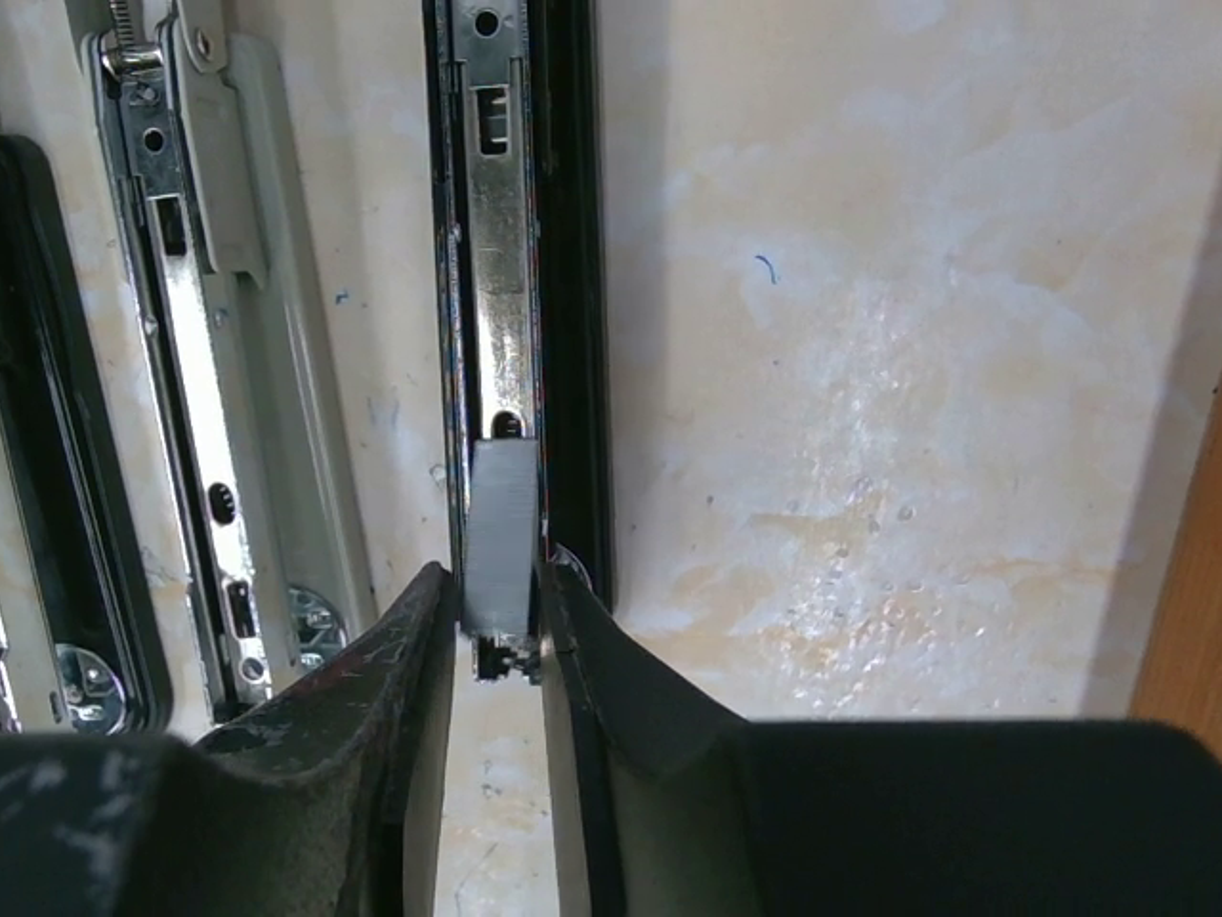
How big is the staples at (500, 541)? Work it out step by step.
Physical size ≈ 3.9 cm
Endpoints: (493, 641), (509, 437)
Apparent size = √((509 − 493)² + (641 − 437)²) = 205 px
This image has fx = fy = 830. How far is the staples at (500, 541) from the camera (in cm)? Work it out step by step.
Depth = focal length × physical size ÷ apparent size = 830 × 3.9 ÷ 205 = 15.8 cm
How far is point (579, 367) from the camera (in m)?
0.17
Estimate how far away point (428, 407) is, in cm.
18.6
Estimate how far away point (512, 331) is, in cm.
15.3
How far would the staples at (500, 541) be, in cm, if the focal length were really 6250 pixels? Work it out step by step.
Depth = focal length × physical size ÷ apparent size = 6250 × 3.9 ÷ 205 = 118.9 cm
